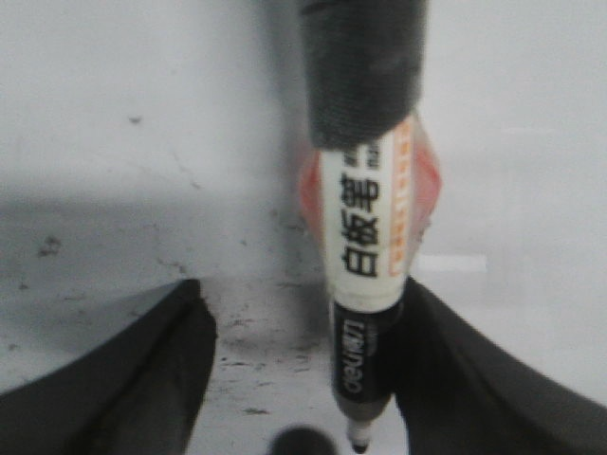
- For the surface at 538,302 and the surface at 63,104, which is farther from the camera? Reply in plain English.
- Looks like the surface at 538,302.
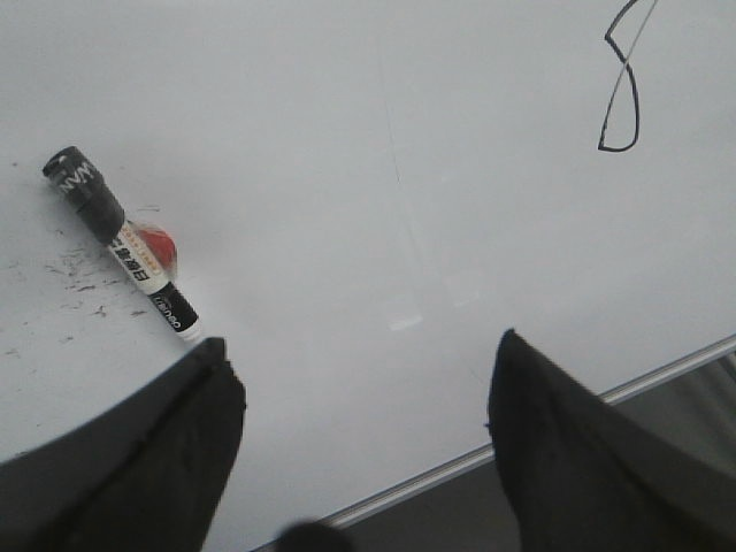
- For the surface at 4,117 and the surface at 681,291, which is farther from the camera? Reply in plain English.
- Looks like the surface at 681,291.
